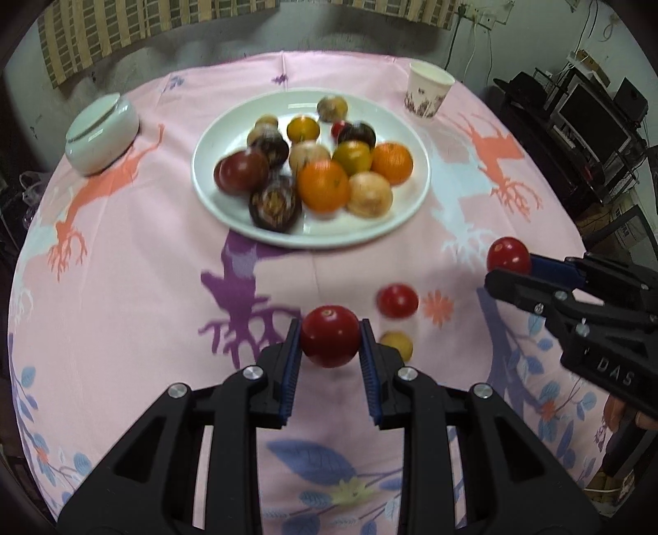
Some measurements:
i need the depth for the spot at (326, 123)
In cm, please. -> 30.2 cm
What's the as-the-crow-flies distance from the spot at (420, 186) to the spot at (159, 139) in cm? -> 34.9 cm
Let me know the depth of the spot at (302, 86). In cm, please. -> 33.7 cm
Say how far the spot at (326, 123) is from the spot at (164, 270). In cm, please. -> 26.5 cm
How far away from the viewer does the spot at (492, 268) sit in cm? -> 12.6 cm
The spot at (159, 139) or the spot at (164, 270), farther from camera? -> the spot at (159, 139)
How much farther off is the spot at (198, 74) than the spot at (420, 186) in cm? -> 11.7 cm
